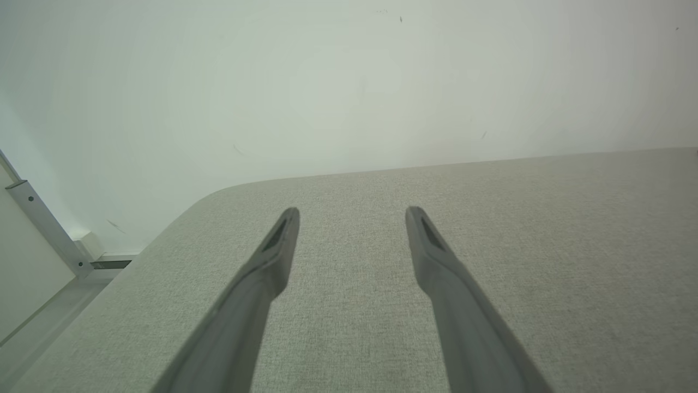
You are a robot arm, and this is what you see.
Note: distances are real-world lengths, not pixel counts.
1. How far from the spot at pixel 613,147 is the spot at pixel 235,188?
My estimate is 34.0 inches.
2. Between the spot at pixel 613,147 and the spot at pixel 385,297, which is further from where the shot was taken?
The spot at pixel 613,147 lies farther out.
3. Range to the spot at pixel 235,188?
About 20.2 inches from the camera.
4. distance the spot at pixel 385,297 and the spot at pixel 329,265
About 2.7 inches.
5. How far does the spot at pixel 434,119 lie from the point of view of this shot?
That's 23.8 inches.
